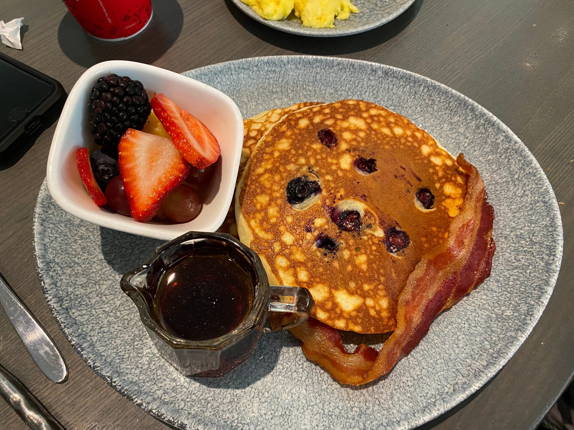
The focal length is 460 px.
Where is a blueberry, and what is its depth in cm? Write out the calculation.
Location: (103, 168)
Opposite edges: (97, 149), (104, 190)
Span in the image = sqrt((104 - 97)**2 + (190 - 149)**2) = 42 px
Actual span ~ 2.0 cm
Depth = focal length * actual span / span in the image = 460 * 2.0 / 42 = 21.9 cm
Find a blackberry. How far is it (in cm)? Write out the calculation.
Location: (117, 110)
Opposite edges: (103, 151), (127, 77)
Span in the image = sqrt((127 - 103)**2 + (151 - 77)**2) = 78 px
Actual span ~ 3.9 cm
Depth = focal length * actual span / span in the image = 460 * 3.9 / 78 = 23.0 cm
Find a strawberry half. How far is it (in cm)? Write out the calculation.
Location: (148, 171)
Opposite edges: (147, 133), (150, 219)
Span in the image = sqrt((150 - 147)**2 + (219 - 133)**2) = 86 px
Actual span ~ 4.2 cm
Depth = focal length * actual span / span in the image = 460 * 4.2 / 86 = 22.5 cm
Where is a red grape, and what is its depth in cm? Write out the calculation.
Location: (117, 196)
Opposite edges: (112, 178), (123, 214)
Span in the image = sqrt((123 - 112)**2 + (214 - 178)**2) = 38 px
Actual span ~ 1.9 cm
Depth = focal length * actual span / span in the image = 460 * 1.9 / 38 = 23.0 cm
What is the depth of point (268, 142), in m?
0.268
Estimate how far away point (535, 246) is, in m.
0.262
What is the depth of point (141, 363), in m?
0.234
